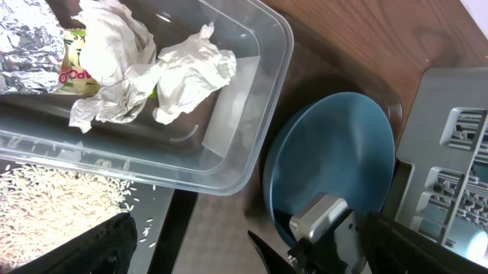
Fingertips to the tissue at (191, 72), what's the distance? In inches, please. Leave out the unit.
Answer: 5.0
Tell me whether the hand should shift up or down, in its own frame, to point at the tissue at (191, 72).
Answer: up
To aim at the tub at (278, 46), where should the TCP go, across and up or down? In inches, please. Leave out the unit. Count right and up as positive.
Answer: [1.0, 2.1]
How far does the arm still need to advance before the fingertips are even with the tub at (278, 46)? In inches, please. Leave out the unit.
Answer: 4.7
